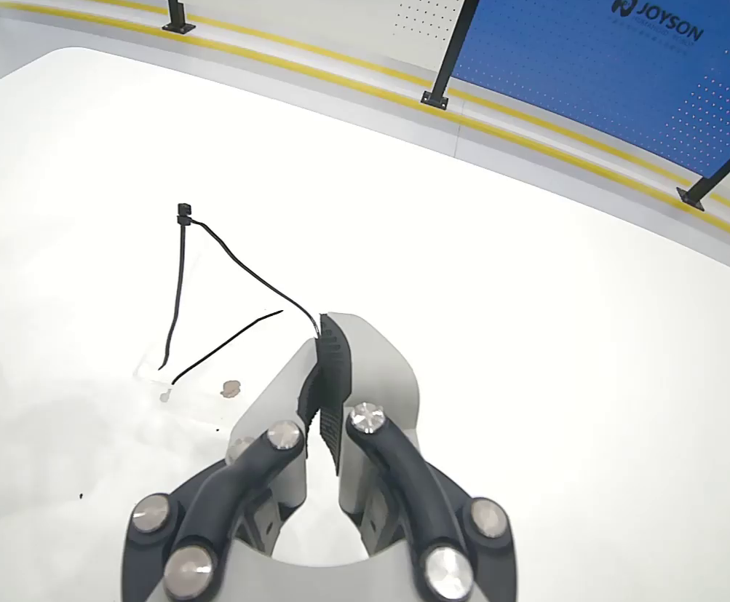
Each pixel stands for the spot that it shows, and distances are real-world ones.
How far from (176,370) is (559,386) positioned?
0.906ft

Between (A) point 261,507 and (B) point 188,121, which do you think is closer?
(A) point 261,507

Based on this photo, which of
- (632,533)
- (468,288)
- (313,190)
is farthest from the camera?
(313,190)

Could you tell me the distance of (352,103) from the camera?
69.74 inches

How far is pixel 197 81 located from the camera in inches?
16.73

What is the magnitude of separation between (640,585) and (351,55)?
2.28m

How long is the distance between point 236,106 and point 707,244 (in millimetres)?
2389

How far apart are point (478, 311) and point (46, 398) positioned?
1.003 feet

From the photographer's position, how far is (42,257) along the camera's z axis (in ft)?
0.76

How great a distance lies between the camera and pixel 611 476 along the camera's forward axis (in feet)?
0.78

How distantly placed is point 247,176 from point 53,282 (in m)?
0.18

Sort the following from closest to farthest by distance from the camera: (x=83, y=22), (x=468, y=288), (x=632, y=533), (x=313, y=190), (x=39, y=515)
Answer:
1. (x=39, y=515)
2. (x=632, y=533)
3. (x=468, y=288)
4. (x=313, y=190)
5. (x=83, y=22)

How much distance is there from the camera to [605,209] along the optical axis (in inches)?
69.22

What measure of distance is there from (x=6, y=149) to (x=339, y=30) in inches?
77.06

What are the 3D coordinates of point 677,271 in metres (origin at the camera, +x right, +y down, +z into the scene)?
(0.351, -0.031, 0.405)

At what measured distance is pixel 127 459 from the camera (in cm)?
17.3

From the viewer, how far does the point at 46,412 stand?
6.89 inches

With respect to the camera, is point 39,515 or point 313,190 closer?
point 39,515

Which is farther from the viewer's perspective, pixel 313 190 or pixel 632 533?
pixel 313 190

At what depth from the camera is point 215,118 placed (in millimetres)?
382

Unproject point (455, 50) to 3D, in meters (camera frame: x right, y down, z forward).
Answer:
(0.432, -1.185, 1.725)

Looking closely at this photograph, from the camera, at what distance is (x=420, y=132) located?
175.0 cm

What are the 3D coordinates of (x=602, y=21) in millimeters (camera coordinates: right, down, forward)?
(1007, -1175, 1505)
